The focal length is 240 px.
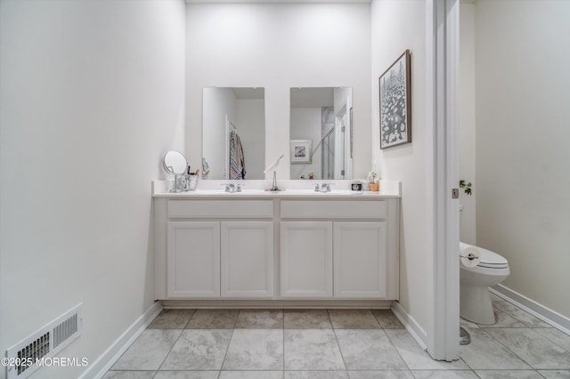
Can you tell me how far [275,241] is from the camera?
1801mm

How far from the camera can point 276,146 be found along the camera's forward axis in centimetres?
237

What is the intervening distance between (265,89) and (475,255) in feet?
7.02

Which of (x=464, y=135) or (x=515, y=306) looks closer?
(x=515, y=306)

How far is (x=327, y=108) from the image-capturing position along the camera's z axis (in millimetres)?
2355

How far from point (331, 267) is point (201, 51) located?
2302 millimetres

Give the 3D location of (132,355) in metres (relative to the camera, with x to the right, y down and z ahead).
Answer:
(-0.87, 0.94, 1.37)

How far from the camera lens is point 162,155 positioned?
6.31 feet

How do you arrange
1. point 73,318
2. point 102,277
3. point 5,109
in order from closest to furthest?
point 5,109, point 73,318, point 102,277

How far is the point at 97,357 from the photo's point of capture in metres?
1.21

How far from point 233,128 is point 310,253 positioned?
4.56ft

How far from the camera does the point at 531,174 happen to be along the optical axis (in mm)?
1796

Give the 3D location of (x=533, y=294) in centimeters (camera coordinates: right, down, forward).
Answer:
(183, 78, 177)

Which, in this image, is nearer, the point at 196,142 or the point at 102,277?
the point at 102,277

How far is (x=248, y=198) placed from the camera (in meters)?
1.79

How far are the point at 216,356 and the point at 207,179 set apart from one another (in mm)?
1477

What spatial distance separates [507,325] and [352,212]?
1258 mm

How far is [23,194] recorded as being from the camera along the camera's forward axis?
863mm

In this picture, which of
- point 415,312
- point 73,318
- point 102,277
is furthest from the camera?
point 415,312

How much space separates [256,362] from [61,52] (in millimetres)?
1735

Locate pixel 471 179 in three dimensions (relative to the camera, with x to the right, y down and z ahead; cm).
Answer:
(178, -10, 229)

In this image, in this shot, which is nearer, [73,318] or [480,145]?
[73,318]

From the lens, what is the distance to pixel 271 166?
88.6 inches
